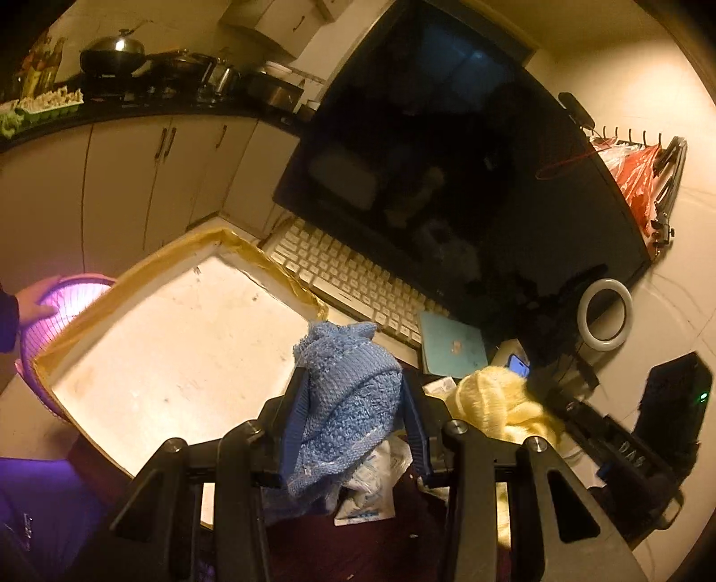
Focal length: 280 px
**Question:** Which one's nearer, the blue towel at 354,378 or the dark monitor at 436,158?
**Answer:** The blue towel.

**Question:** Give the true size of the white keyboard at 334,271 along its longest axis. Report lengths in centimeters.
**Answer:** 27.7 cm.

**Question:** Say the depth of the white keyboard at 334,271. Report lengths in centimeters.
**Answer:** 42.9 cm.

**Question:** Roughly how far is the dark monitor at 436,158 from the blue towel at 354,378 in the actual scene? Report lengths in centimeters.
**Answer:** 38.0 cm.

